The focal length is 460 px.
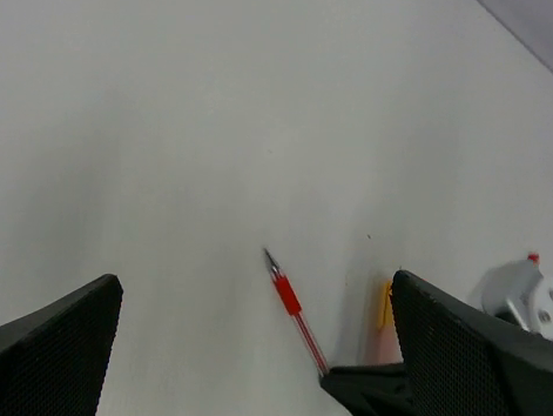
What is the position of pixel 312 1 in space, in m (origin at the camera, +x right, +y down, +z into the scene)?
(0.032, -0.185, 0.421)

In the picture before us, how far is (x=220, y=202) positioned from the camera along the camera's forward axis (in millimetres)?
328

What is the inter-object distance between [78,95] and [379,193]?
10.54 inches

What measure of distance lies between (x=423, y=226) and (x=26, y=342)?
0.414m

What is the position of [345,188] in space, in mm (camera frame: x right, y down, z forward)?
(60, -16, 403)

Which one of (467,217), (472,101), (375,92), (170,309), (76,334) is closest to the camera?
(76,334)

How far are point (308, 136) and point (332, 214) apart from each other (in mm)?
68

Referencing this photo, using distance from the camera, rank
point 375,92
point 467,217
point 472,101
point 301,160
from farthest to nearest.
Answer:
1. point 472,101
2. point 467,217
3. point 375,92
4. point 301,160

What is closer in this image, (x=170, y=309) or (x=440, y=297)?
(x=440, y=297)

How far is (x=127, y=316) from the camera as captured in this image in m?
0.276

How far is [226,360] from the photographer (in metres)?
0.309

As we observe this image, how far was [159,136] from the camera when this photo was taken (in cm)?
31.0

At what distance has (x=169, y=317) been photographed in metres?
0.291

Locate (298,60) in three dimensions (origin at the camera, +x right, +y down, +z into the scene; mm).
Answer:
(19, -125, 397)

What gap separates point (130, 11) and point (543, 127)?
1.872ft

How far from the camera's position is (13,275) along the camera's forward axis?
0.244 m

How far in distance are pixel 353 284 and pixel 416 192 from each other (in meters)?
0.128

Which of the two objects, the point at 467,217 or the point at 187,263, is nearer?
the point at 187,263

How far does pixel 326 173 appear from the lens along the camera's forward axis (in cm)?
39.3

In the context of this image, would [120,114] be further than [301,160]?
No

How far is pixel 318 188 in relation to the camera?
15.13 inches

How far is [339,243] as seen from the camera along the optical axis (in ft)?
1.273

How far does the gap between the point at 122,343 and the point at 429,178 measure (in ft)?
1.113
